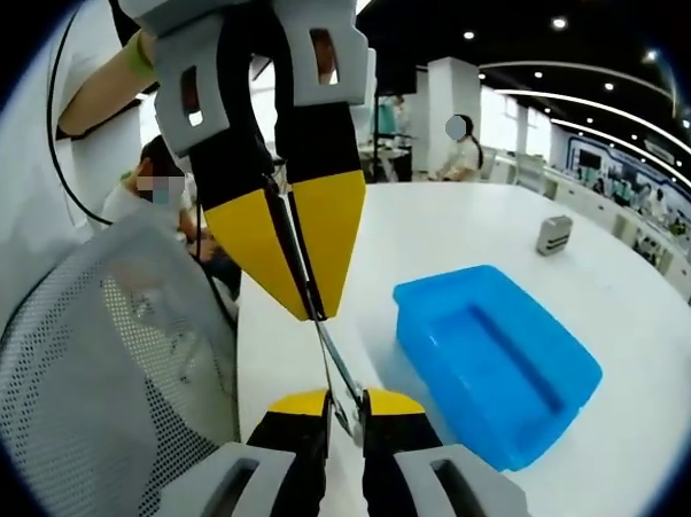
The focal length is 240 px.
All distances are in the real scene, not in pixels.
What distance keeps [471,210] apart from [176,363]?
62.9 cm

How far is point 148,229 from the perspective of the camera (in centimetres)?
17.5

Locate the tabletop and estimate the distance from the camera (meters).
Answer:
[457, 224], 0.454 meters

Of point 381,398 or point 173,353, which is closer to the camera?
point 381,398

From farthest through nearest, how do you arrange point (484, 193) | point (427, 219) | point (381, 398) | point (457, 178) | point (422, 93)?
point (422, 93), point (457, 178), point (484, 193), point (427, 219), point (381, 398)

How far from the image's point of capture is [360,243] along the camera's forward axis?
1.250 feet

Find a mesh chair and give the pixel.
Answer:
(102, 358)

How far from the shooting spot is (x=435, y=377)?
0.485ft

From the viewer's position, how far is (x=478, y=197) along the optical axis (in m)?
0.649

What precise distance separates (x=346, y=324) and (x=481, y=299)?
145 millimetres

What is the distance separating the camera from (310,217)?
65 mm

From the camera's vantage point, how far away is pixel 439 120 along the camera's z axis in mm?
3435

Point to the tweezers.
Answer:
[341, 369]

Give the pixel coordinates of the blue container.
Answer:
(549, 418)

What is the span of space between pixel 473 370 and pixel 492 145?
5750 millimetres

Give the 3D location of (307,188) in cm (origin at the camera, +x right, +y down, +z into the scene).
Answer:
(-1.0, -1.9, 6.2)

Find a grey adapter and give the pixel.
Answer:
[554,236]

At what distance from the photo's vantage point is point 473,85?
291.9 centimetres

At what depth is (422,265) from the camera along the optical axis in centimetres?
32.0

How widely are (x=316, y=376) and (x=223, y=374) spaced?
0.089 m

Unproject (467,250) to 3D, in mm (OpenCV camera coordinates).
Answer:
(198, -15, 357)

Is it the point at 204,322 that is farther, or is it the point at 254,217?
the point at 204,322
